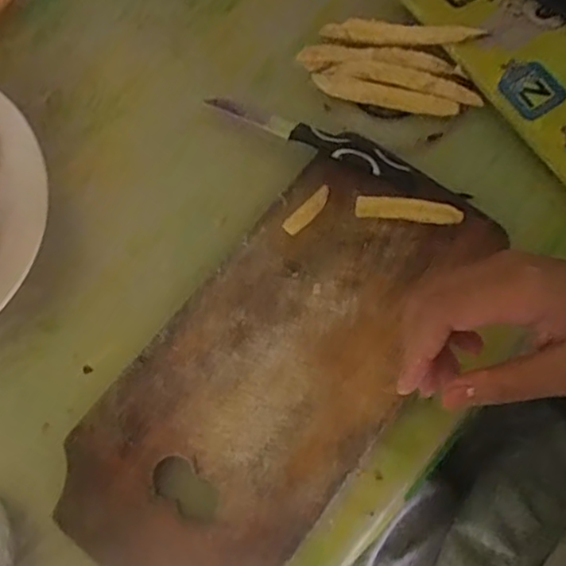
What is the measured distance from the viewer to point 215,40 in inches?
17.38

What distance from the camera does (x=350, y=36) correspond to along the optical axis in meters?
0.451

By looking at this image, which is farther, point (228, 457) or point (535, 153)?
point (535, 153)

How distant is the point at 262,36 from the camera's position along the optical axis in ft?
1.450

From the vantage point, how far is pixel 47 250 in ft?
1.299

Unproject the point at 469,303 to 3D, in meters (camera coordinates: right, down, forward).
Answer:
(0.081, 0.009, 0.272)

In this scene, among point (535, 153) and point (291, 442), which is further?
point (535, 153)

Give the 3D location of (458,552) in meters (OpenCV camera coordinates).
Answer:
(0.123, 0.189, 0.431)

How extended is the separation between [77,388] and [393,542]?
0.255 meters

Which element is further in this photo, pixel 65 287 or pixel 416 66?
pixel 416 66

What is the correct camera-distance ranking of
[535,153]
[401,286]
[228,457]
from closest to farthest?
[228,457] → [401,286] → [535,153]

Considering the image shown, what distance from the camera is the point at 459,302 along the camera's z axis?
27.3 cm

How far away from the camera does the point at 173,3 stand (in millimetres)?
464

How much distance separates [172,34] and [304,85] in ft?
0.337

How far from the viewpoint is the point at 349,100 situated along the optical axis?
43.6 centimetres

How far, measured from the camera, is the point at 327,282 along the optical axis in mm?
380

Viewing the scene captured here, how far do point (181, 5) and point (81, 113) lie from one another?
0.115m

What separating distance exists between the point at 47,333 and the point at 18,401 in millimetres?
44

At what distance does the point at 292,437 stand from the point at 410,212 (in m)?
0.157

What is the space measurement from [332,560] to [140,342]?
170mm

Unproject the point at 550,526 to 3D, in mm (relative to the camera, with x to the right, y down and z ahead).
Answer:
(186, 169, 430)

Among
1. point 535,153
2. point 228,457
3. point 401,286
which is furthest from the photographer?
point 535,153

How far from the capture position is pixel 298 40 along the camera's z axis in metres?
0.445
